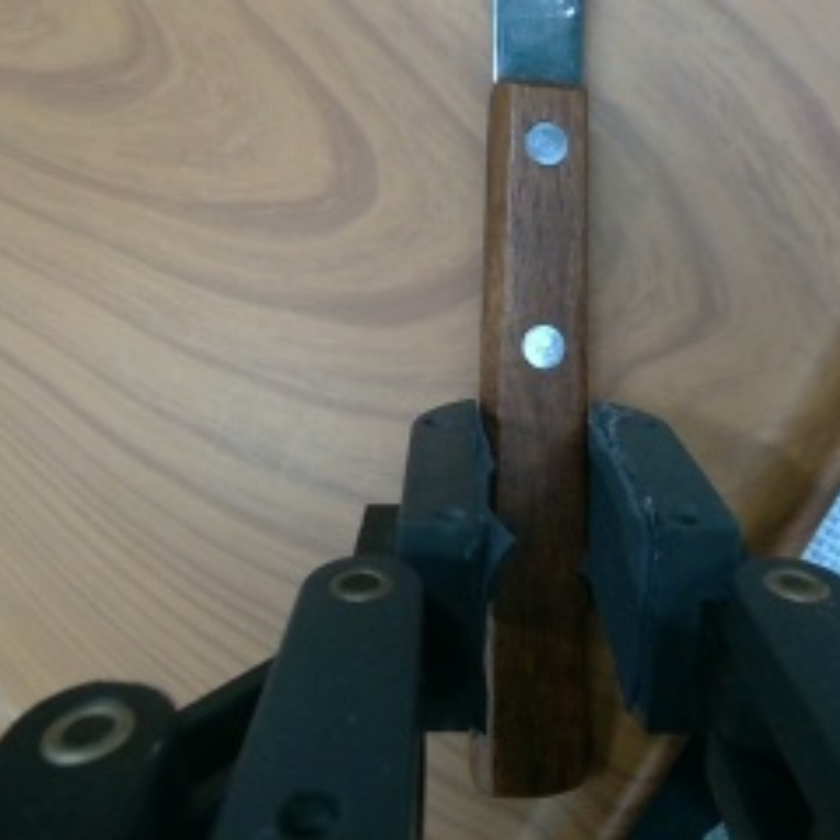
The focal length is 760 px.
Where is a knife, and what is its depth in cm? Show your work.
Pixel: (533, 740)
Edge pixels: (480, 397), (585, 399)
Span in the image = sqrt((585 - 480)^2 + (399 - 397)^2) = 105 px
Physical span: about 1.2 cm
Depth = focal length * physical span / span in the image = 760 * 1.2 / 105 = 8.7 cm
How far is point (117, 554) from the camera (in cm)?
13.3
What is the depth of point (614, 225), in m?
0.112
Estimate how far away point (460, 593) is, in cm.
7.2
